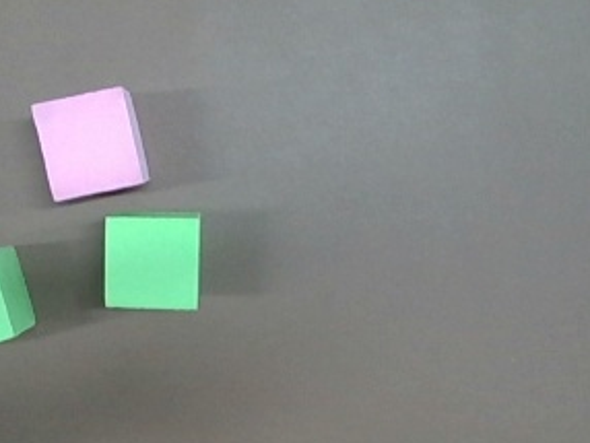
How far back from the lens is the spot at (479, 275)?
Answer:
About 0.58 m.
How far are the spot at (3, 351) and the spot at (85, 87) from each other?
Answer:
About 0.20 m.
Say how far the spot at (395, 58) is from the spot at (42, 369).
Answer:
About 0.33 m.
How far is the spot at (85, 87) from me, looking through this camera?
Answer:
About 0.55 m.
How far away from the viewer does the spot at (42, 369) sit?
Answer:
About 0.56 m.
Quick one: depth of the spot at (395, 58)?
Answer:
About 0.57 m.
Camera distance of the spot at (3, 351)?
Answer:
About 0.56 m.
